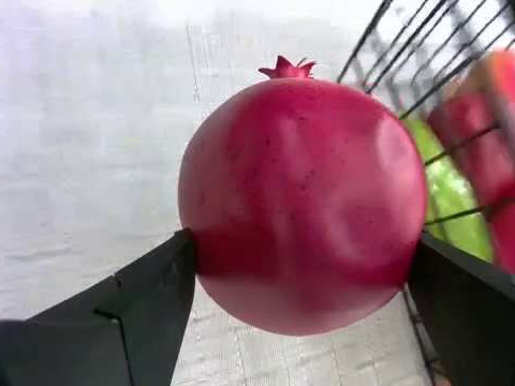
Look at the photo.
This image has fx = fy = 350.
Distance from the claw tips to the pomegranate at (300, 209) is estimated at 3 cm.
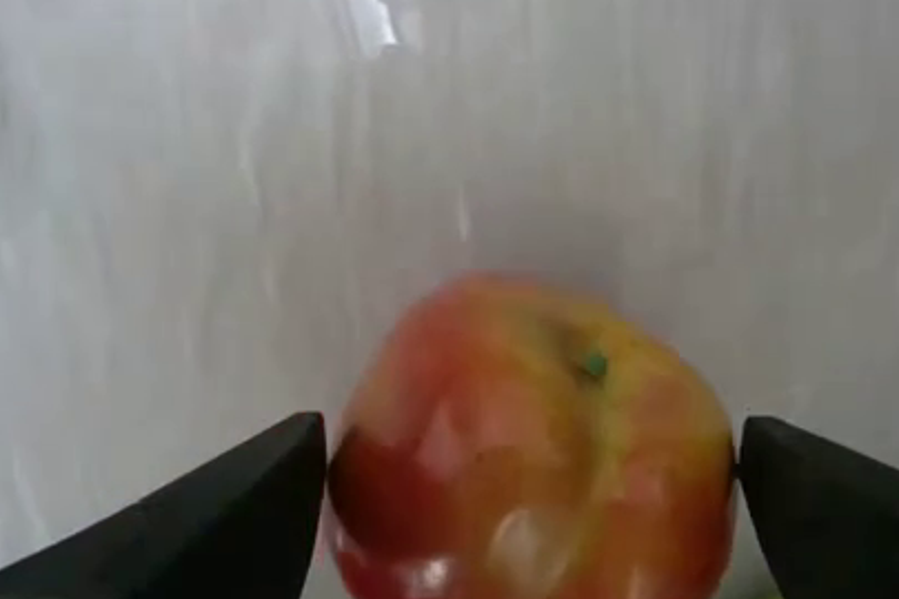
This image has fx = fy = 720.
Distance from the claw tips to the red-yellow apple at (420, 493) is estimated at 2 cm.
